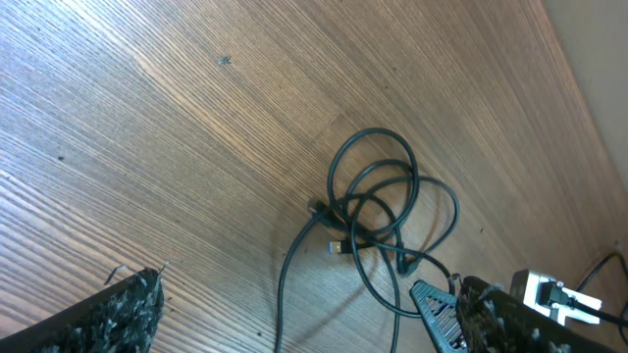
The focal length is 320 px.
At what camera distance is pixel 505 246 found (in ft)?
1.55

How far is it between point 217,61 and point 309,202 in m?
0.16

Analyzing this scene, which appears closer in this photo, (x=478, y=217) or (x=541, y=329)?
(x=541, y=329)

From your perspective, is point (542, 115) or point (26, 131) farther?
point (542, 115)

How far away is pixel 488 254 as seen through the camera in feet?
1.52

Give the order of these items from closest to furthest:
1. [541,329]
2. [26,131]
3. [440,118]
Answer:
[541,329] → [26,131] → [440,118]

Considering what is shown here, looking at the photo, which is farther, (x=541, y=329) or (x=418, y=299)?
(x=418, y=299)

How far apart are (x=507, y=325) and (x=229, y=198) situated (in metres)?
0.27

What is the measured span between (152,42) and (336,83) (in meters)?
0.17

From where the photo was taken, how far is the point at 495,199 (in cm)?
44.1

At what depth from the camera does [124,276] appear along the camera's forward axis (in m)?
0.29

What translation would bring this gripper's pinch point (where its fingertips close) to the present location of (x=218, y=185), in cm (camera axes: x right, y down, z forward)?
(-9.0, -2.6, 20.4)

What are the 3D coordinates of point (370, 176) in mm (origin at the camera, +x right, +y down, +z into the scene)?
(62, 0, 358)

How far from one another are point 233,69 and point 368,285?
11.38 inches

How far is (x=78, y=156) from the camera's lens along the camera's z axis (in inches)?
9.97

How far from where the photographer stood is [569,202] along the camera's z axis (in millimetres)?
507

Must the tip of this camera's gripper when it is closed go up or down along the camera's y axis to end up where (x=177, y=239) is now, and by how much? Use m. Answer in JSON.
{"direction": "down", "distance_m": 0.025}

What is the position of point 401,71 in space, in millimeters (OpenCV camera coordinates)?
(94, -114, 341)

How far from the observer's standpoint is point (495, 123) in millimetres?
407

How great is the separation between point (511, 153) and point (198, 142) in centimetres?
40.1

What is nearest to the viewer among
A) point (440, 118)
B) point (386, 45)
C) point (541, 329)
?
point (541, 329)

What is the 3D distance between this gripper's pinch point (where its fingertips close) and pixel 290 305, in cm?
28.8

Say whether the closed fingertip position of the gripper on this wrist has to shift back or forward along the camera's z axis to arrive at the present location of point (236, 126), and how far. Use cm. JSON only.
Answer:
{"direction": "forward", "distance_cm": 19.7}

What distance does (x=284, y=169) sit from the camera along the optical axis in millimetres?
319

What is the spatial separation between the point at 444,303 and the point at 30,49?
39.6cm

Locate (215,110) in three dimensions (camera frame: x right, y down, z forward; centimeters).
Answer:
(-8.8, -6.0, 28.2)

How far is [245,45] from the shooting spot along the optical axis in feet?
0.92
